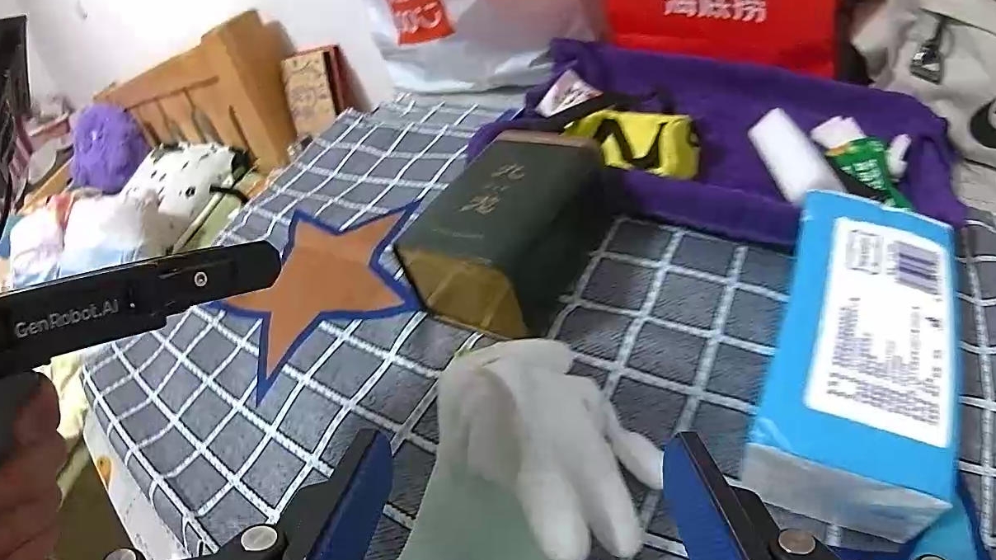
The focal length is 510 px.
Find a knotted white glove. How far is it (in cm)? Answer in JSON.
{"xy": [528, 425], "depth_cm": 18.5}
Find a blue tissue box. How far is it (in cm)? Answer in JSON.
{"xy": [854, 430], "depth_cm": 15.4}
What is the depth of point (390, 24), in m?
0.478
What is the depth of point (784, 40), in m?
0.367
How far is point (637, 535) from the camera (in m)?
0.182
